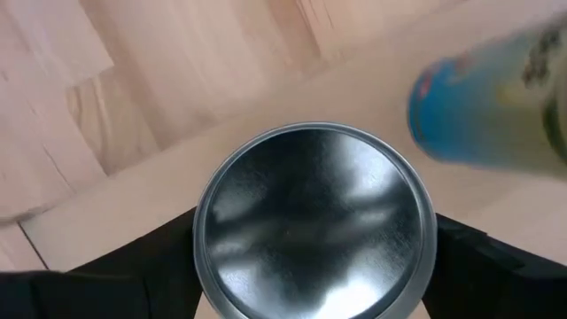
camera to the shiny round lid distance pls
8.5 cm.

